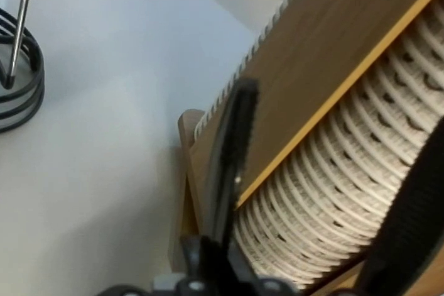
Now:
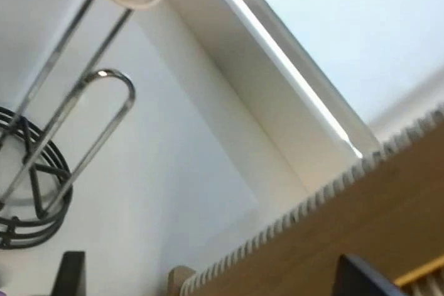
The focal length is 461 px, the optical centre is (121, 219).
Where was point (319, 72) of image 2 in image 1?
out of view
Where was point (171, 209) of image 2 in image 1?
[168, 61]
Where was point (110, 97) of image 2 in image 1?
out of view
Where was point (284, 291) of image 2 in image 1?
[305, 66]
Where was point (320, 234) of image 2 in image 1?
out of view
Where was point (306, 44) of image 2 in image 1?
out of view
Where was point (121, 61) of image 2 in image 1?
out of view
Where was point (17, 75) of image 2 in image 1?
out of view
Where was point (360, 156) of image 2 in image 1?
out of view
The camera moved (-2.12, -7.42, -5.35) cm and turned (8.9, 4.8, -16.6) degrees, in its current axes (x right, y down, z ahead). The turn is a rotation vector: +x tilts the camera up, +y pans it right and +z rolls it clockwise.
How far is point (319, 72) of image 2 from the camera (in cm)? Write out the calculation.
Same point in image 1: out of view, so can't triangulate
Depth: about 101.9 cm
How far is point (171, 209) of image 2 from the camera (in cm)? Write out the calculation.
Same point in image 1: (168, 61)
Lens distortion: small
Corrected for the turn = (168, 61) rotated by (-8.9, -4.8, 16.6) degrees = (160, 151)
Parallax in y = 151 - 209 = -58 px
Pixels from centre = 151 - 219 = -68 px
Depth = (focal length * move down - pixels from centre * move ahead) / parallax = (461 * (-7.42) - (-68) * (-5.35)) / (-58) = (-3420.62 - 363.8) / (-58) = -3784.42 / (-58) = 65.2 cm
